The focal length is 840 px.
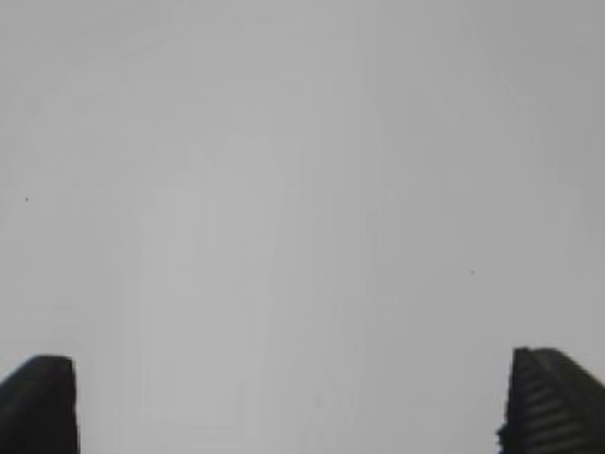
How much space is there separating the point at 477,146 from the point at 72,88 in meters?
0.229

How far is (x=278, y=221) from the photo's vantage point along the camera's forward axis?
0.425 metres

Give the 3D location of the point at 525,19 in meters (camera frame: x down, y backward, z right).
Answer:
(-0.127, -0.520, 0.137)

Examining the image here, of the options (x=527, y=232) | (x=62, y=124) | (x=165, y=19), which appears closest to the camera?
(x=527, y=232)

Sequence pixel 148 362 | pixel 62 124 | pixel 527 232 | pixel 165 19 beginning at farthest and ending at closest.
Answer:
pixel 165 19 > pixel 62 124 > pixel 527 232 > pixel 148 362

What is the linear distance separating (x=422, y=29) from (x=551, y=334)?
0.215 metres

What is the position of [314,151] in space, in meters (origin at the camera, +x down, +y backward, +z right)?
(-0.041, -0.454, 0.006)

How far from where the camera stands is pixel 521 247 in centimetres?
41.8

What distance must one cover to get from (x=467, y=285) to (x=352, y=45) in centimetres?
17.6

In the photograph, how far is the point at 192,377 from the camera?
373 millimetres

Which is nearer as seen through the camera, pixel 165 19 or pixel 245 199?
pixel 245 199

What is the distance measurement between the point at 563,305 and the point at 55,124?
0.282 m

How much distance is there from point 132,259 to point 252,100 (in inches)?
4.82

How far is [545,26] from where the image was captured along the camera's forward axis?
51.6cm

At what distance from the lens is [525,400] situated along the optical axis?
0.111 m

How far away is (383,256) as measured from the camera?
1.358ft

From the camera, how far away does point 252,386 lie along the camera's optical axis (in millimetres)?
371

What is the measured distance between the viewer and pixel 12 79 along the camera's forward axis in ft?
1.582

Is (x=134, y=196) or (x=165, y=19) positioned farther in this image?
(x=165, y=19)

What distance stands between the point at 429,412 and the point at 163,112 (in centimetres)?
22.2

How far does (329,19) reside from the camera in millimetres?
517

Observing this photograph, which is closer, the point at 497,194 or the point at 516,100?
the point at 497,194

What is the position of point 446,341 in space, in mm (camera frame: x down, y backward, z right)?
(53, -386, 66)
